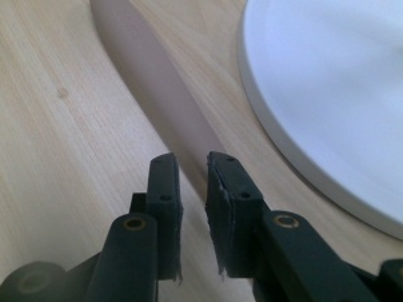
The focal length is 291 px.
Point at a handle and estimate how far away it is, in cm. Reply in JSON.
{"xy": [164, 94], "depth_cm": 14.8}
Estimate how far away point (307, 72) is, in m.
0.15
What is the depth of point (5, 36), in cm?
16.3
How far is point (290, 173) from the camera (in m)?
0.14
